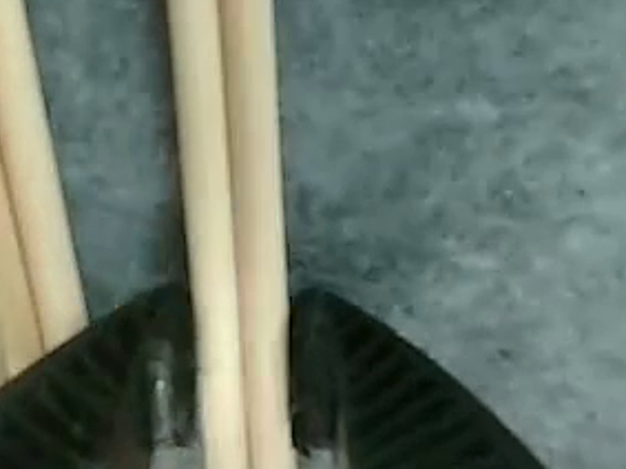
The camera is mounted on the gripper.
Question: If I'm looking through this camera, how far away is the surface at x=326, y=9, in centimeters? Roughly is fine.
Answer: approx. 11 cm

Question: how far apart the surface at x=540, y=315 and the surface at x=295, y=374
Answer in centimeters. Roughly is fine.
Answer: approx. 3 cm

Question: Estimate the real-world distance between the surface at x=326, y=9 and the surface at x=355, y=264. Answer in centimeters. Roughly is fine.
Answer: approx. 3 cm

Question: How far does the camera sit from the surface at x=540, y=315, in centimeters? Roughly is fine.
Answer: approx. 13 cm

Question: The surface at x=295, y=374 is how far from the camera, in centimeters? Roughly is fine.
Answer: approx. 11 cm

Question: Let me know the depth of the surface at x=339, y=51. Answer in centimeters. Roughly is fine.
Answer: approx. 11 cm

